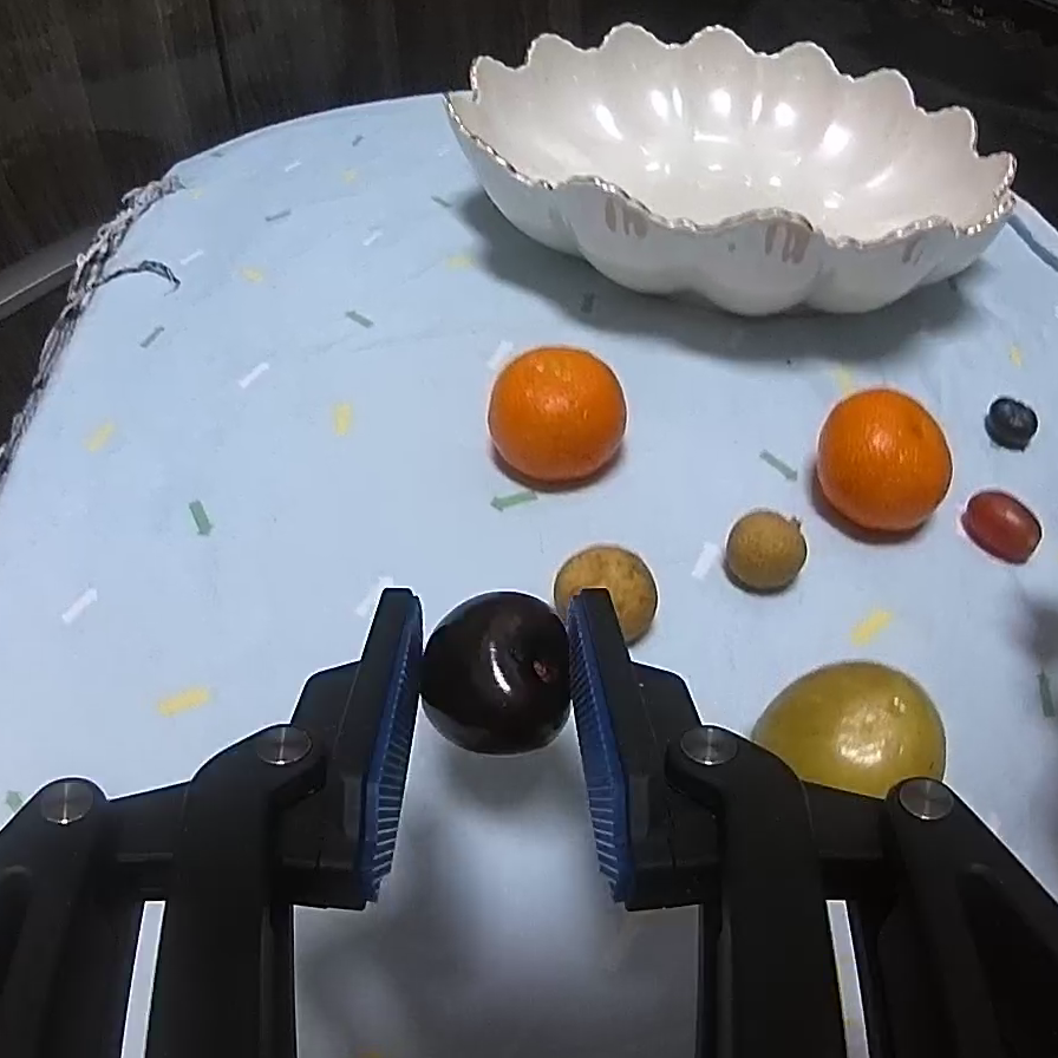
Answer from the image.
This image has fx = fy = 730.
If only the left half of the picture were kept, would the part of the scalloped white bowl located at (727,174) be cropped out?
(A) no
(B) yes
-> B
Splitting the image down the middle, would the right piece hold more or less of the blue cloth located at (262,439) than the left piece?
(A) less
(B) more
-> A
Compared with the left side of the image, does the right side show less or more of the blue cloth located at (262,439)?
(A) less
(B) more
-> A
